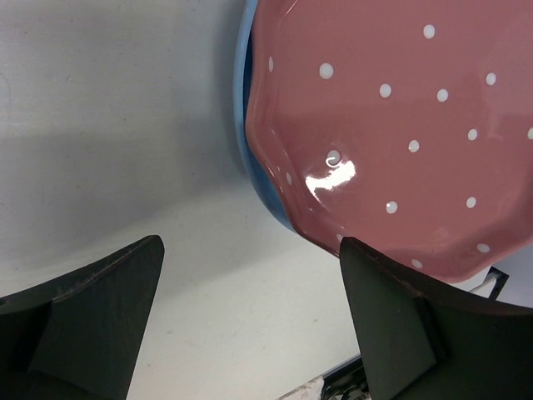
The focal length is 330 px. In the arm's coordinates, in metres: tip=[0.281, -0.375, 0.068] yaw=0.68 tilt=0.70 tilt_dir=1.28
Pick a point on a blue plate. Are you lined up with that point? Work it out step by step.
Blue plate: at (239, 70)
Going straight down, the gripper lands at: (210, 205)
Offset right in the image ≈ 0.005 m
Offset up in the image ≈ 0.072 m
Image right, in the arm's axes = (cos(yaw), sin(yaw)) = (cos(0.68), sin(0.68)) = (0.778, 0.629)
Image up, in the arm's axes = (-sin(yaw), cos(yaw)) = (-0.629, 0.778)
Move = offset right · image right + offset up · image up = 0.005 · (0.778, 0.629) + 0.072 · (-0.629, 0.778) = (-0.041, 0.059) m
Goal = tip + move = (0.281, -0.375) + (-0.041, 0.059) = (0.240, -0.316) m
Length of the move = √((-0.041)² + 0.059²) = 0.072 m
Lined up (within 0.02 m)? 0.072 ≥ 0.02, so no
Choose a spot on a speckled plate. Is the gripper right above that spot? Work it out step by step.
Speckled plate: at (389, 120)
Going straight down, the gripper lands at: (210, 205)
Offset right in the image ≈ 0.085 m
Offset up in the image ≈ 0.045 m
Image right, in the arm's axes = (cos(yaw), sin(yaw)) = (cos(0.68), sin(0.68)) = (0.778, 0.629)
Image up, in the arm's axes = (-sin(yaw), cos(yaw)) = (-0.629, 0.778)
Move = offset right · image right + offset up · image up = 0.085 · (0.778, 0.629) + 0.045 · (-0.629, 0.778) = (0.038, 0.088) m
Goal = tip + move = (0.281, -0.375) + (0.038, 0.088) = (0.319, -0.287) m
Length of the move = √(0.038² + 0.088²) = 0.096 m
Lined up (within 0.02 m)? 0.096 ≥ 0.02, so no
